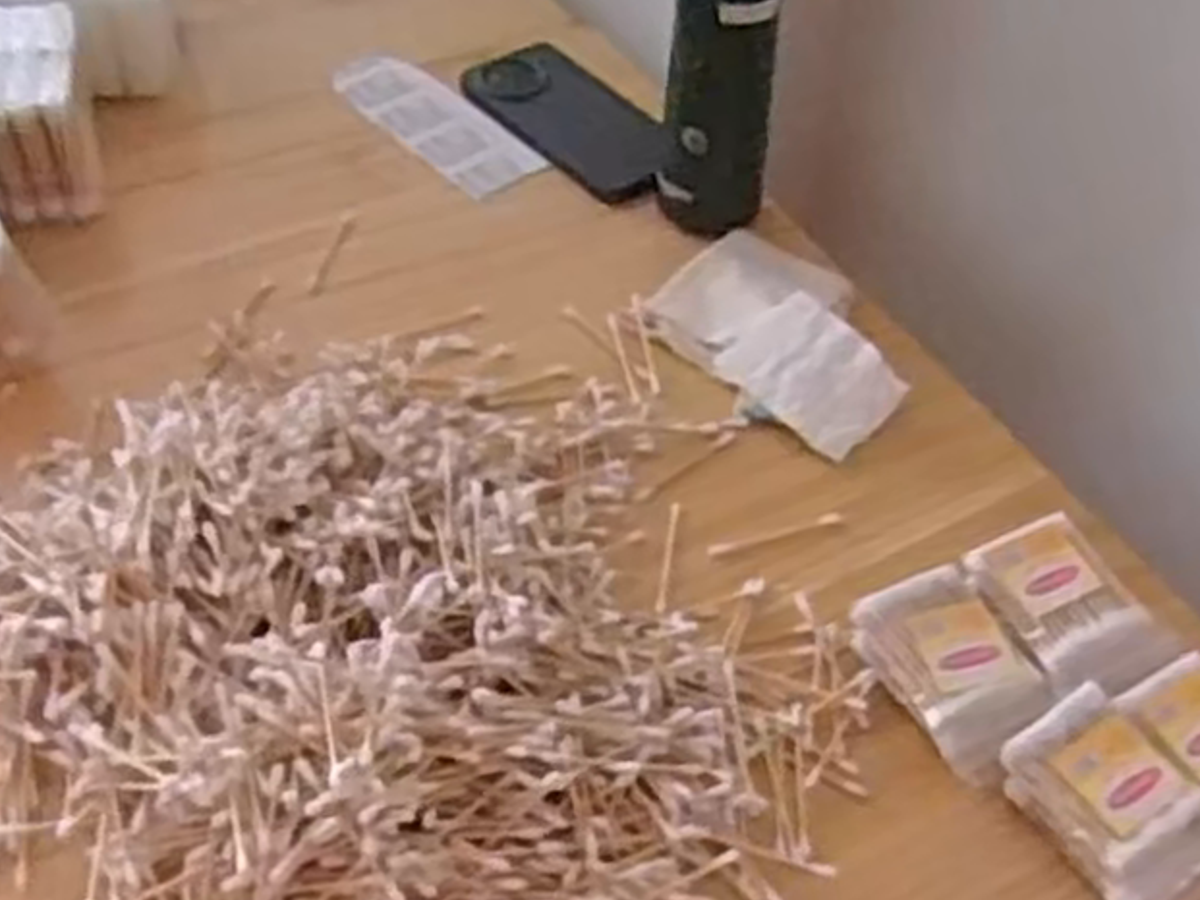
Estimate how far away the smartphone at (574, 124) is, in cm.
87.5
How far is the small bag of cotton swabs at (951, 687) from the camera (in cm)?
61.5
